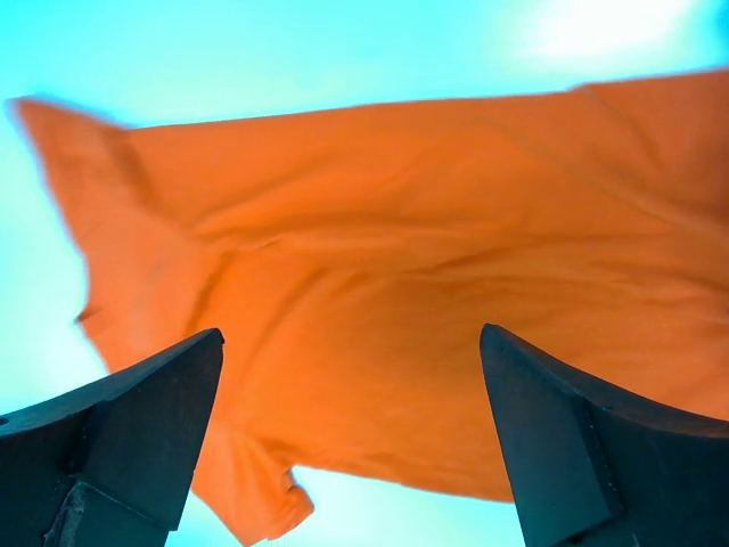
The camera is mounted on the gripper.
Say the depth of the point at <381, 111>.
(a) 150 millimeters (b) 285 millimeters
b
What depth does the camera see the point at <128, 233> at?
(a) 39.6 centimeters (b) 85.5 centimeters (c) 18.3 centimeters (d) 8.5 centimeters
a
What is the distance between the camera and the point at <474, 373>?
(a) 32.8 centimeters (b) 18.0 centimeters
a
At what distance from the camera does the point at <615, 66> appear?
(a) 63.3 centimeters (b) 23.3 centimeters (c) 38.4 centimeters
b
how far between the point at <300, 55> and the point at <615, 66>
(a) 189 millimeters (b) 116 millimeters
a
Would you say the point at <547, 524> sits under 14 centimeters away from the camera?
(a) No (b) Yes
b
